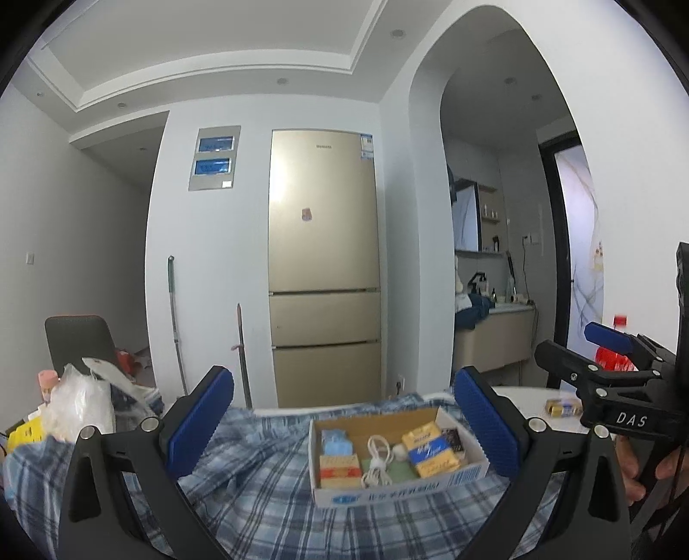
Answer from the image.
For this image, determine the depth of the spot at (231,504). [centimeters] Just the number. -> 22.3
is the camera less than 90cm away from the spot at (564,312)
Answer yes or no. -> No
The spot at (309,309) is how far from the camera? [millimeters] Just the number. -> 1198
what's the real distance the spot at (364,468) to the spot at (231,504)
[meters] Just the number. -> 0.200
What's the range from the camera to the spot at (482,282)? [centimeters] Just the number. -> 184.0
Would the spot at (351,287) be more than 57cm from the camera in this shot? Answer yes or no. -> Yes
